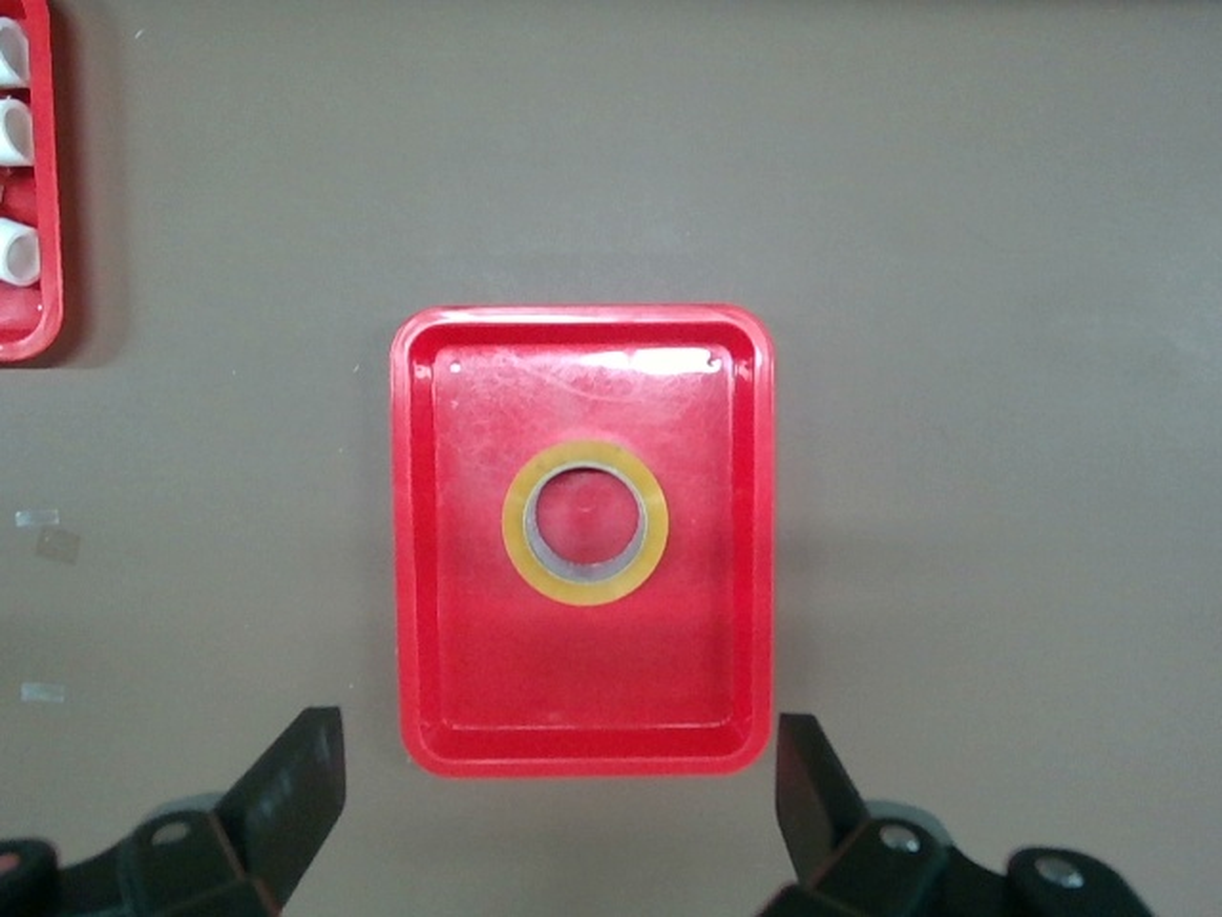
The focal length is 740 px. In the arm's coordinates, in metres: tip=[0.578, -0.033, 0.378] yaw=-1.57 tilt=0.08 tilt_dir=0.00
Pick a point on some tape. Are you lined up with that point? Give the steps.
Tape: at (585, 522)
Spot straight below the gripper: (597, 525)
Offset right in the image ≈ -0.008 m
Offset up in the image ≈ 0.002 m
Image right, in the arm's axes = (cos(yaw), sin(yaw)) = (cos(-1.57), sin(-1.57)) = (0.001, -1.000)
Image up, in the arm's axes = (-sin(yaw), cos(yaw)) = (1.000, 0.001)
Move = offset right · image right + offset up · image up = -0.008 · (0.001, -1.000) + 0.002 · (1.000, 0.001) = (0.002, 0.008) m
Goal = tip + move = (0.578, -0.033) + (0.002, 0.008) = (0.580, -0.025) m
Distance to move = √(0.002² + 0.008²) = 0.008 m
Lined up (within 0.02 m)? 0.008 < 0.02, so yes
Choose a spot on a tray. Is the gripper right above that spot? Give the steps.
Tray: at (461, 667)
Spot straight below the gripper: (597, 525)
Offset right in the image ≈ -0.103 m
Offset up in the image ≈ -0.105 m
Image right, in the arm's axes = (cos(yaw), sin(yaw)) = (cos(-1.57), sin(-1.57)) = (0.001, -1.000)
Image up, in the arm's axes = (-sin(yaw), cos(yaw)) = (1.000, 0.001)
Move = offset right · image right + offset up · image up = -0.103 · (0.001, -1.000) + (-0.105) · (1.000, 0.001) = (-0.105, 0.103) m
Goal = tip + move = (0.578, -0.033) + (-0.105, 0.103) = (0.473, 0.070) m
Distance to move = √((-0.105)² + 0.103²) = 0.147 m
Lined up (within 0.02 m)? 0.147 ≥ 0.02, so no
